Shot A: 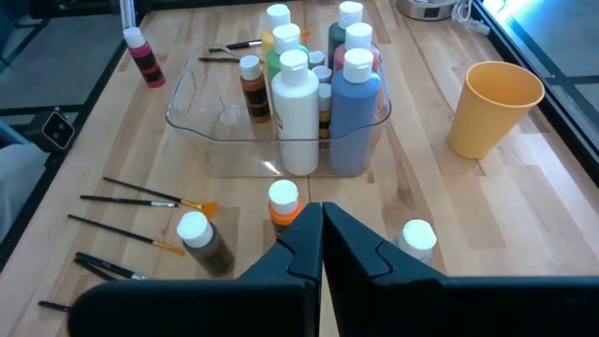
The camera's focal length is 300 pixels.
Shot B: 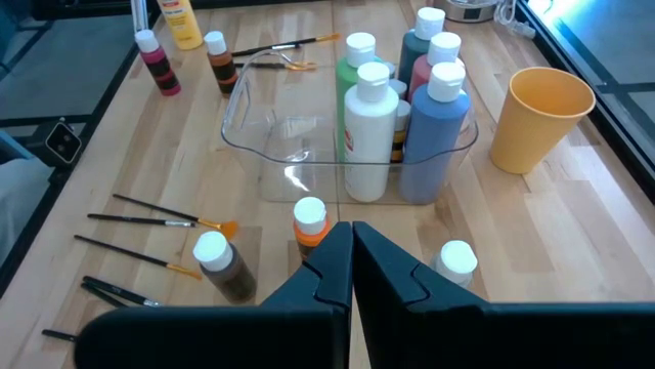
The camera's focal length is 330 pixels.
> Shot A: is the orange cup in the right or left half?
Right.
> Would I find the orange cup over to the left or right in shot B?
Right.
